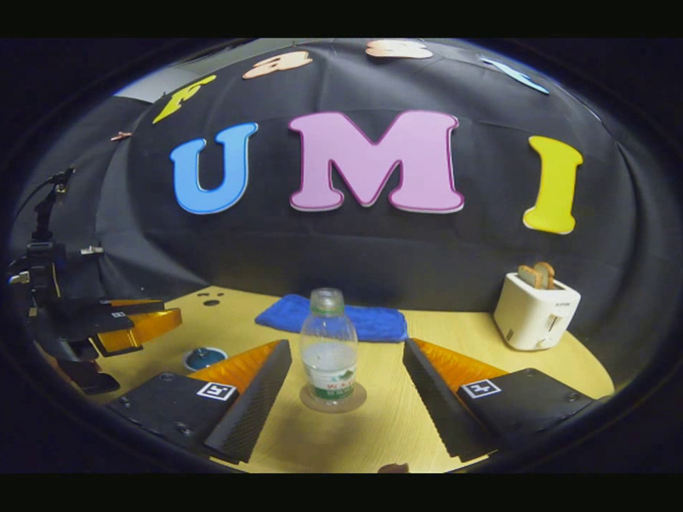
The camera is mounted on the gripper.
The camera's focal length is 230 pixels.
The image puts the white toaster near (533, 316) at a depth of 37.0 centimeters.
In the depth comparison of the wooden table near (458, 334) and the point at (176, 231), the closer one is the wooden table near (458, 334).
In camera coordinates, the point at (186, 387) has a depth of 6.4 centimeters.
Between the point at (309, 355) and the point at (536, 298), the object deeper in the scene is the point at (536, 298).
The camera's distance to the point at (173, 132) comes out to 61.1 centimeters.
